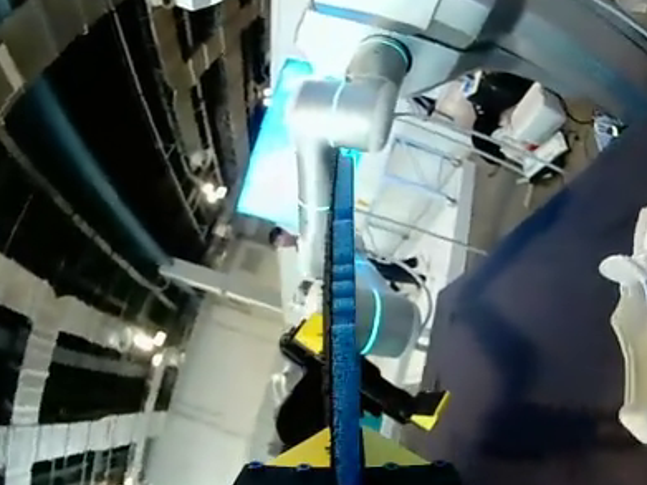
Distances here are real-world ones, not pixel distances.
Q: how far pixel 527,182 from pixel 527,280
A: Close to 1.92 meters.
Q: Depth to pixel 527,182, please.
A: The camera is 2.19 meters from pixel 527,182.
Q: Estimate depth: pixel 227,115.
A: It's 6.22 meters away.
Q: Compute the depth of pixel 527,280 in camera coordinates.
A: It's roughly 0.64 meters from the lens.
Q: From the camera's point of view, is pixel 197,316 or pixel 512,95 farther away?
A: Pixel 197,316 is more distant.
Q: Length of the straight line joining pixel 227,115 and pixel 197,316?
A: It comes to 4.15 meters.
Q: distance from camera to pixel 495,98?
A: Roughly 2.24 meters.
